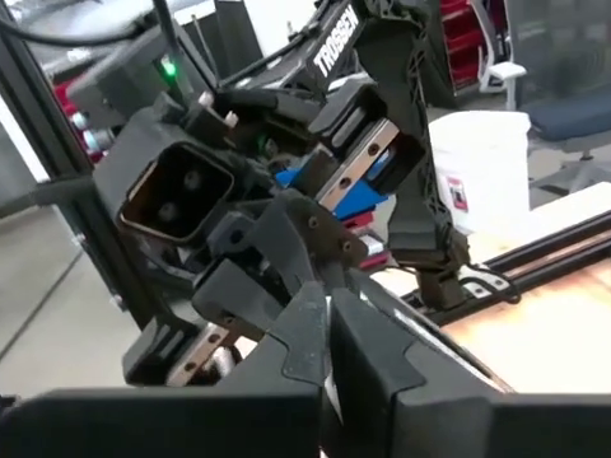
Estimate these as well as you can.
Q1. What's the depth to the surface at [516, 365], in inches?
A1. 18.7 inches

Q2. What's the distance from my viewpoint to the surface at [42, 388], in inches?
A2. 82.9 inches

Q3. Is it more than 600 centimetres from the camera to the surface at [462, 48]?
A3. no

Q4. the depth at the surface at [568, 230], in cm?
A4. 63.4 centimetres

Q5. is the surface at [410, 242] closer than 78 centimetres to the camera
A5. yes

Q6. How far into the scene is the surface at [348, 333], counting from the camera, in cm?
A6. 8.2 centimetres

